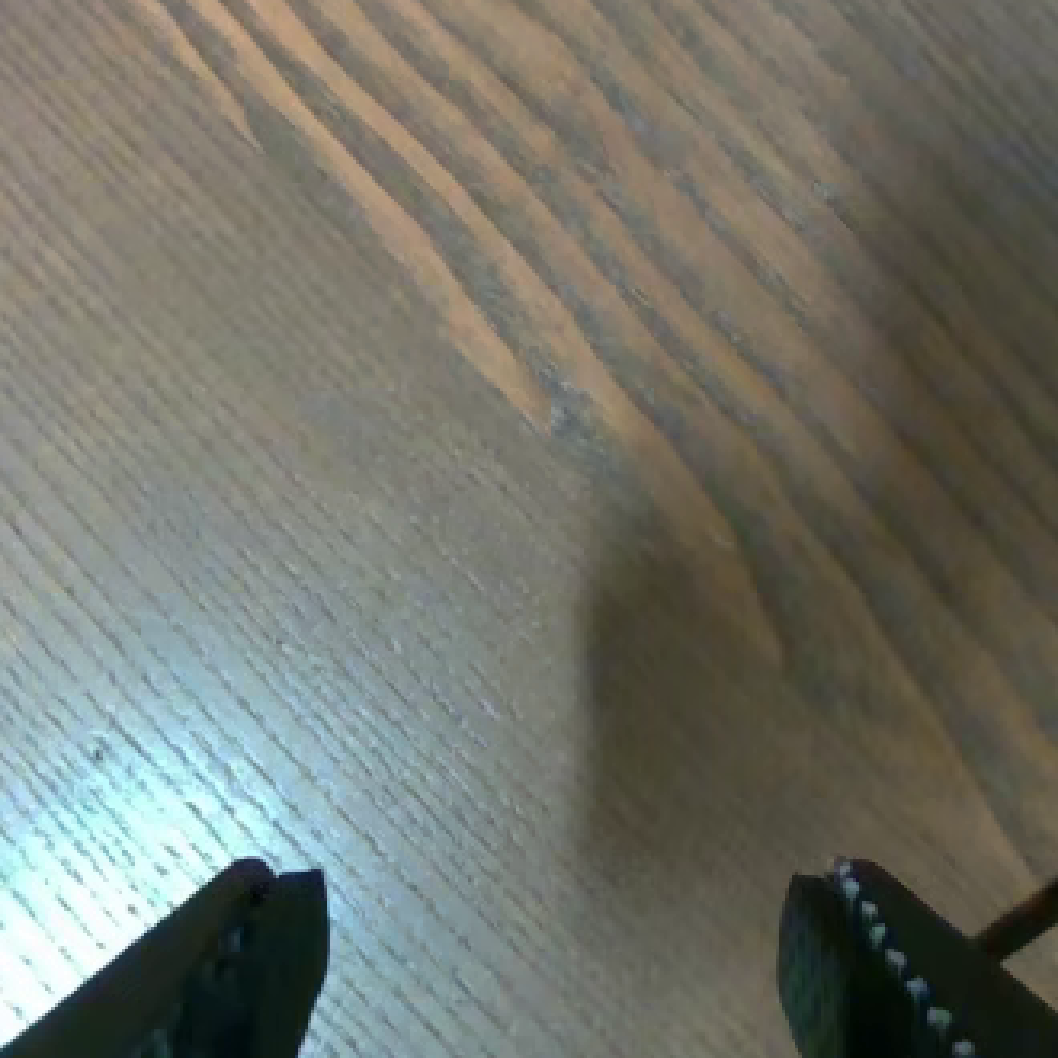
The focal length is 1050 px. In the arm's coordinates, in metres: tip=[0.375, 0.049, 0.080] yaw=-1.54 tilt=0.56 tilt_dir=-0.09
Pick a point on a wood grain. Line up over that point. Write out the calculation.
Wood grain: pixel (556, 447)
Going straight down, the gripper lands at: (516, 794)
Gap right in the picture ≈ 0.007 m
Gap up in the picture ≈ 0.062 m
Picture right, in the arm's axes = (cos(yaw), sin(yaw)) = (cos(-1.54), sin(-1.54)) = (0.031, -1.000)
Picture up, in the arm's axes = (-sin(yaw), cos(yaw)) = (1.000, 0.031)
Move = gap right * picture right + gap up * picture up = 0.007 * (0.031, -1.000) + 0.062 * (1.000, 0.031) = (0.062, -0.005) m
Target = tip + move = (0.375, 0.049) + (0.062, -0.005) = (0.437, 0.044) m
Length of the move = sqrt(0.062^2 + (-0.005)^2) = 0.062 m
Lined up before moving (within 0.02 m)? 0.062 >= 0.02, so no
